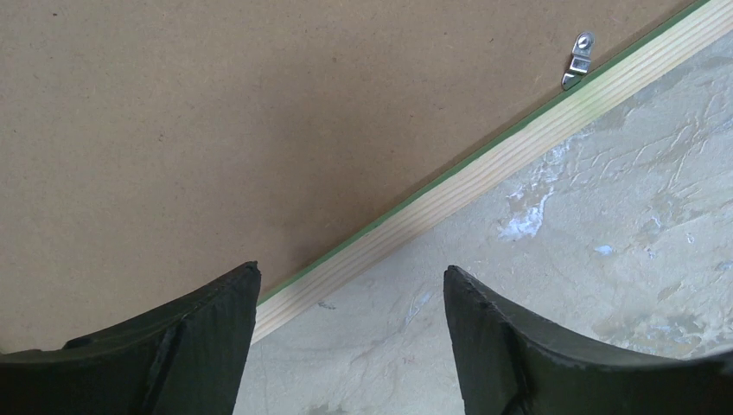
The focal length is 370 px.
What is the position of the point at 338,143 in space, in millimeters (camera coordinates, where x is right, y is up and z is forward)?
(-14, 29, 159)

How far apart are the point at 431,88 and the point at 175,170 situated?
0.12 m

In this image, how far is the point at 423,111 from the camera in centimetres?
15.6

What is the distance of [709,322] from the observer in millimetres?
212

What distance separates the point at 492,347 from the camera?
9.1cm

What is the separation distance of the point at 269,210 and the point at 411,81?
83 mm

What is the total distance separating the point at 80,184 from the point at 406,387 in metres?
0.20

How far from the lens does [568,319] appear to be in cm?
20.7

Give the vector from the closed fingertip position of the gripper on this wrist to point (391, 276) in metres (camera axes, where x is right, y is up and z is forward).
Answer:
(0.018, -0.009, 0.043)

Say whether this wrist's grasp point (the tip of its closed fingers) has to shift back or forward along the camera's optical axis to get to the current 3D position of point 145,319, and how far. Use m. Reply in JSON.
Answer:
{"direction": "back", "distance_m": 0.061}

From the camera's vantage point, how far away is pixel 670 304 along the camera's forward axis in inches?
8.11

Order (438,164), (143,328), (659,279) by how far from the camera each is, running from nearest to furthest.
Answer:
(143,328), (438,164), (659,279)

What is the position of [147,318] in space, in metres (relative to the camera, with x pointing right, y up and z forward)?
(-0.054, -0.026, 0.089)

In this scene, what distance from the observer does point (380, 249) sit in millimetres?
176

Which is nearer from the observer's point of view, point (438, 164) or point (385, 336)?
point (438, 164)

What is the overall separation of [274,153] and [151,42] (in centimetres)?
6.2

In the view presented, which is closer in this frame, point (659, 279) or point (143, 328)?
point (143, 328)

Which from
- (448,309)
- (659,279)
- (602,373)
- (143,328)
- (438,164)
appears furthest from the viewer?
(659,279)

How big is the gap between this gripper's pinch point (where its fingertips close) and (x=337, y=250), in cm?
2.9

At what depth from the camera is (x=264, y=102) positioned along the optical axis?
152 millimetres

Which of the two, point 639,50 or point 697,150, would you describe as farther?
point 697,150

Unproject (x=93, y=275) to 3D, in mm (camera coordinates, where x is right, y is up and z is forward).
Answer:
(-134, -31, 176)

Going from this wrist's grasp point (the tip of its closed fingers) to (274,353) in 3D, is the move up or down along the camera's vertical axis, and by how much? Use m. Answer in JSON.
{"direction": "down", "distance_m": 0.055}

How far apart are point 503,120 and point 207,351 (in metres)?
0.14

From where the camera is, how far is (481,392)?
0.326 ft

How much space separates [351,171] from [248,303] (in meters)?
0.07

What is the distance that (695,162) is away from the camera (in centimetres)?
17.9
